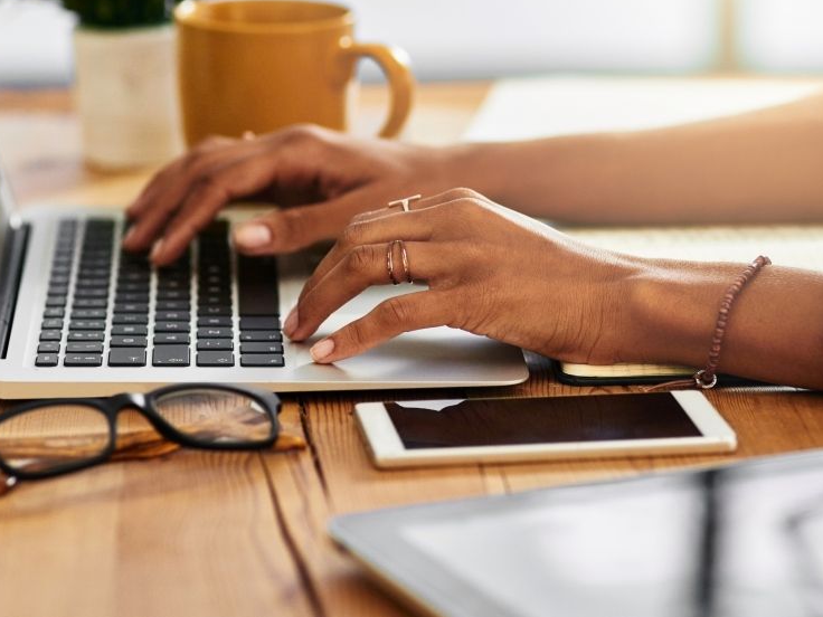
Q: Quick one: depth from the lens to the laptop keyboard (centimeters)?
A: That's 95.1 centimetres.
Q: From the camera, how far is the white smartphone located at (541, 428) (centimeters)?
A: Looks like 82.9 centimetres.
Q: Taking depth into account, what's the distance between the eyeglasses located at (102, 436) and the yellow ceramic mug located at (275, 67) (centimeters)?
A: That's roughly 36.6 centimetres.
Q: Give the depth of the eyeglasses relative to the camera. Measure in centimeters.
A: Close to 81.9 centimetres.
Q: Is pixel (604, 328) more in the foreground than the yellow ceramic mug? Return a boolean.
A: true
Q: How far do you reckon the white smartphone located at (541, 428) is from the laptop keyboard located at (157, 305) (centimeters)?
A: It's about 19.9 centimetres.
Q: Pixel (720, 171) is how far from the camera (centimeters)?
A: It's roughly 108.5 centimetres from the lens.
